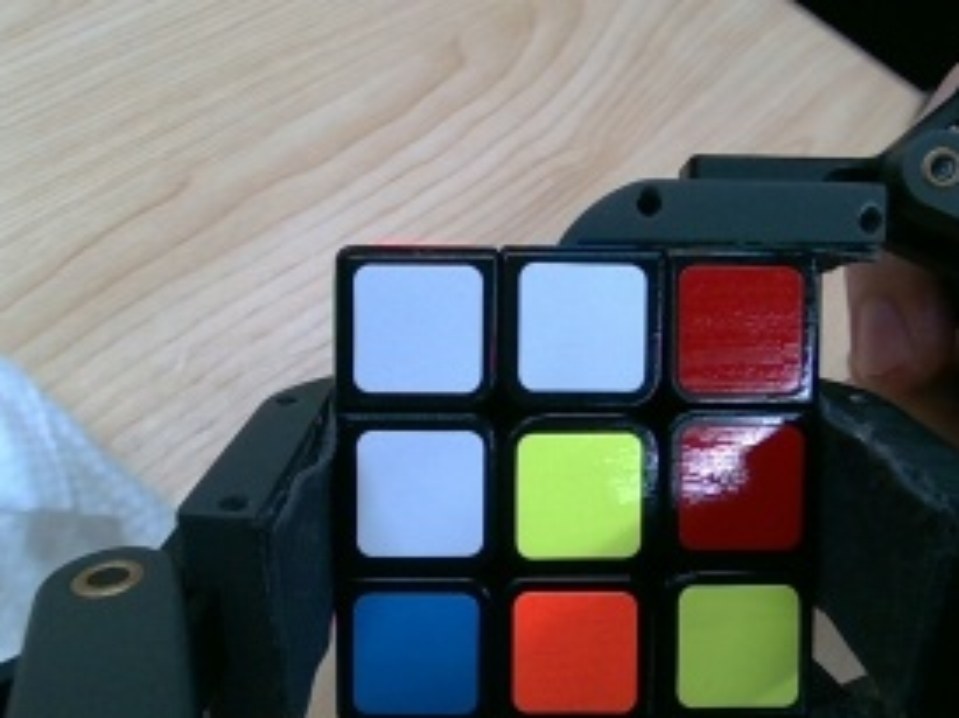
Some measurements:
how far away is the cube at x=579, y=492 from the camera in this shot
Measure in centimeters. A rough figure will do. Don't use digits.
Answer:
Nine centimetres
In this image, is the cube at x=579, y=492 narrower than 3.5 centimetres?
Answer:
Yes
